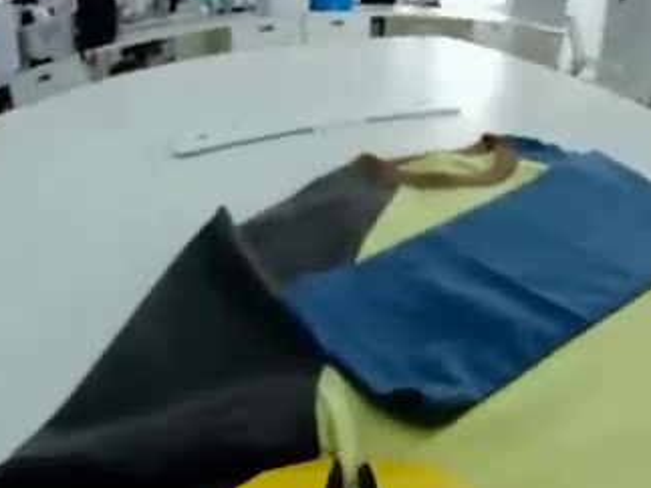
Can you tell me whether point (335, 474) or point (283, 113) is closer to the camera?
point (335, 474)
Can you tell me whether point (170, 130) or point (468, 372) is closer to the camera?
point (468, 372)
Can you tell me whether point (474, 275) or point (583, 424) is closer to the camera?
point (583, 424)
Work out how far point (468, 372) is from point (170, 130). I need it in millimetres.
~374 mm
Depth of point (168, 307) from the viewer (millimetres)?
~171 mm
